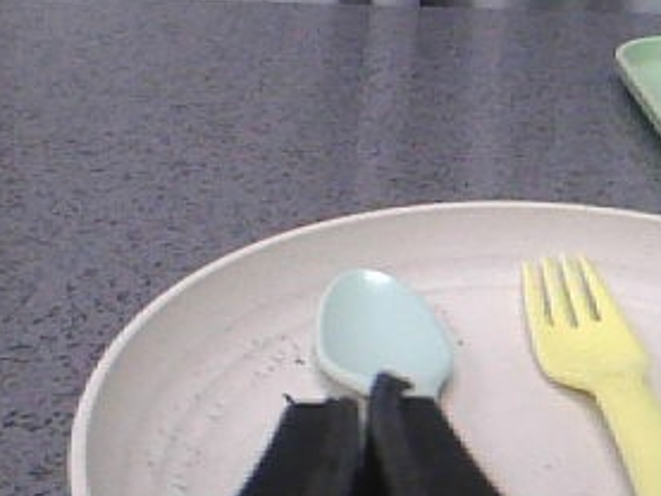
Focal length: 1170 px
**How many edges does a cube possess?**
Twelve.

**Does the camera see the spot at (232,141) at a greater distance than the spot at (82,208)? Reply YES or NO.**
YES

**Tell me how far into the scene the pale blue spoon at (382,332) sits, measured from the camera. Report lengths in centimeters. Roughly is fine.**
29 cm

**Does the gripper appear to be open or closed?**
Closed, or nearly so.

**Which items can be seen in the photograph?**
A pale plate, a light blue spoon, a yellow fork, part of a green object, a speckled grey surface and dark gripper fingers.

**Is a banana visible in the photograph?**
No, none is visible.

**How far does the camera sit from the spot at (359,268) in centimeters? Roughly is fine.**
31 cm

